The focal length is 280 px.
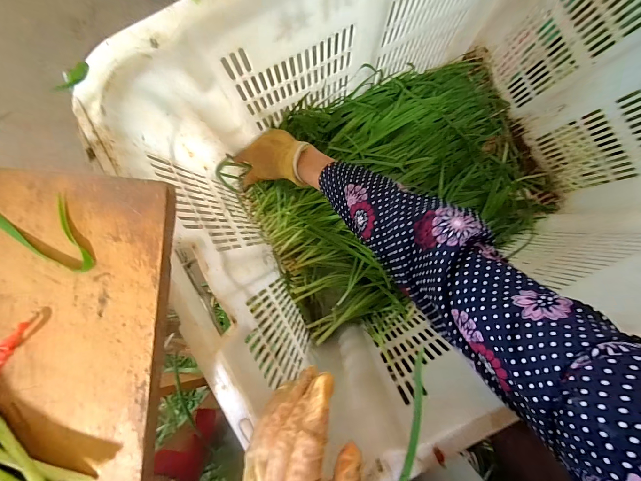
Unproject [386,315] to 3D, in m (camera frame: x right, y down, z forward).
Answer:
(0.130, 0.146, 0.541)

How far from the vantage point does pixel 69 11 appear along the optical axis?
820mm

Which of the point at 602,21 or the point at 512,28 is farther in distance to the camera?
the point at 512,28

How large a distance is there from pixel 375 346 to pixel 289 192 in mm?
301

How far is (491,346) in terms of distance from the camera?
201 mm

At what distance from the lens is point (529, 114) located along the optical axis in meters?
0.557

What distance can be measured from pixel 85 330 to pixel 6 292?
60 mm

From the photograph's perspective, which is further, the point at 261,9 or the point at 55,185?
the point at 261,9

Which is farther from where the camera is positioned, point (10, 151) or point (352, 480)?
point (10, 151)

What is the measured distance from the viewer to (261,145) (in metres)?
0.430

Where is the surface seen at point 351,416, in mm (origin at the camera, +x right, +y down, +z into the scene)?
(36, 201, 316)

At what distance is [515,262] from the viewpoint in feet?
1.550

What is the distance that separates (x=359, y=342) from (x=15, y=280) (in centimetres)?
43.6

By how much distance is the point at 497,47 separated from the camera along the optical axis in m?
0.546

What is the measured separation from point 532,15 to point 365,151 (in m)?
0.350

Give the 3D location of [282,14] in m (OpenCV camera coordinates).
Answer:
(-0.039, -0.232, 0.285)

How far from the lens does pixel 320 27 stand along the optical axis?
32.1 centimetres

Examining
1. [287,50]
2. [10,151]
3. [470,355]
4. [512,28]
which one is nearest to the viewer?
[470,355]

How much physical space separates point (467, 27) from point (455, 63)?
78 millimetres

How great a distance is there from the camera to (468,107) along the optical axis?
569mm

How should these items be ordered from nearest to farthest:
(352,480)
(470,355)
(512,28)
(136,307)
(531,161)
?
(352,480) → (136,307) → (470,355) → (512,28) → (531,161)

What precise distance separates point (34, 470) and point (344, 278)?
16.77 inches

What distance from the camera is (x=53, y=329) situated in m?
0.188
